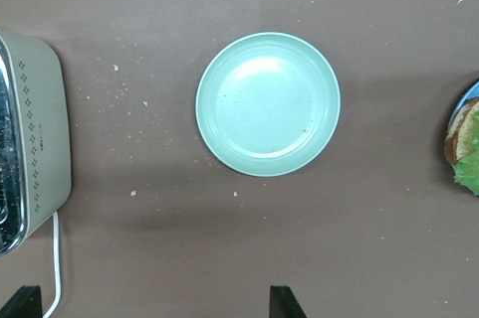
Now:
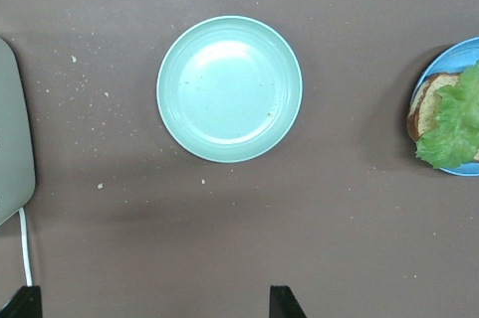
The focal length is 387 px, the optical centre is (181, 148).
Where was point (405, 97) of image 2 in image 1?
[443, 120]
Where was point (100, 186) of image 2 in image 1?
[133, 193]
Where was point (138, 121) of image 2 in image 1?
[175, 131]
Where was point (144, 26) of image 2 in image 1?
[186, 38]
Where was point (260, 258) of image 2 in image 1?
[288, 274]
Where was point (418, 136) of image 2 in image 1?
[456, 160]
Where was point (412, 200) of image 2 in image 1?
[446, 224]
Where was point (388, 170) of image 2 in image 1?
[422, 192]
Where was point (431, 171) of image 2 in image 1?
[468, 196]
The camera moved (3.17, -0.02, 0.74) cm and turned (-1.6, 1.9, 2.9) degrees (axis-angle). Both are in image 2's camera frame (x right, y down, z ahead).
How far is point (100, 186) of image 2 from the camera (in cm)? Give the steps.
In image 1: (133, 193)
Lens distortion: small
Corrected for the turn = (133, 193) rotated by (1.6, -1.9, -2.9) degrees = (122, 185)
Shift in x = 122 − 100 = 22 px
Pixels from centre = 122 − 181 = -59 px
Depth = (focal length × move right − pixels from centre × move ahead) ÷ shift = (387 × 3.17 − (-59) × 0.74) ÷ 22 = (1226.79 − (-43.66)) ÷ 22 = 1270.45 ÷ 22 = 57.7 cm
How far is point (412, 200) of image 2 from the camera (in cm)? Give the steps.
In image 1: (446, 224)
Lens distortion: small
Corrected for the turn = (446, 224) rotated by (1.6, -1.9, -2.9) degrees = (430, 199)
Shift in x = 430 − 412 = 18 px
Pixels from centre = 430 − 181 = 249 px
Depth = (focal length × move right − pixels from centre × move ahead) ÷ shift = (387 × 3.17 − 249 × 0.74) ÷ 18 = (1226.79 − 184.26) ÷ 18 = 1042.53 ÷ 18 = 57.9 cm
